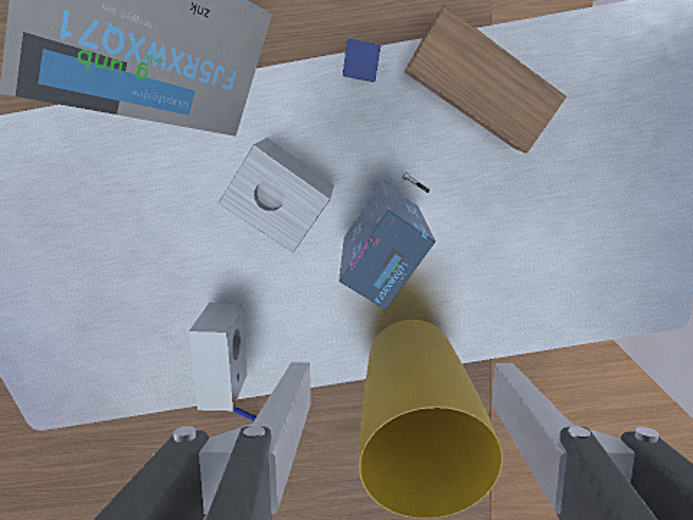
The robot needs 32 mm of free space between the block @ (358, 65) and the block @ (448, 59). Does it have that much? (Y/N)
N
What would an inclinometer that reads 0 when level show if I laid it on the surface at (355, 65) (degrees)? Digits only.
0
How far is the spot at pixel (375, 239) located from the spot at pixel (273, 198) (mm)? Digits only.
98
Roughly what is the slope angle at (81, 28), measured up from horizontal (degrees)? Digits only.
62
